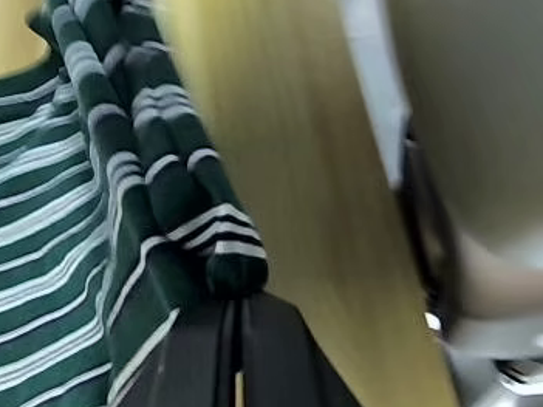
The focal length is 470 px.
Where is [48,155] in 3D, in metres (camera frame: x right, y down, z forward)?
(-0.104, -0.022, 0.212)

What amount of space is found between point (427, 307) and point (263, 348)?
11.1 centimetres

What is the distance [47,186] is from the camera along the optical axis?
0.202 metres

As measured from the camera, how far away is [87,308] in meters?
0.167

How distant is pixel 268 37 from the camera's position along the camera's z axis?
249 millimetres

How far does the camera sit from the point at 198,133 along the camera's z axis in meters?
0.140

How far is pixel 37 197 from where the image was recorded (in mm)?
200

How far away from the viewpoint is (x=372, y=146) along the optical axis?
0.206 metres

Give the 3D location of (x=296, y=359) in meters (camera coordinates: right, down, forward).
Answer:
(0.004, 0.023, 0.069)

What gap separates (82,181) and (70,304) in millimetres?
56

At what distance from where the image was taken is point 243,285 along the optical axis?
0.293 feet

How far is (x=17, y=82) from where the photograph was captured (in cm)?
24.1

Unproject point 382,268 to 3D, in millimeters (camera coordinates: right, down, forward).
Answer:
(41, 24, 176)

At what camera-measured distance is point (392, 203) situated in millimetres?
190
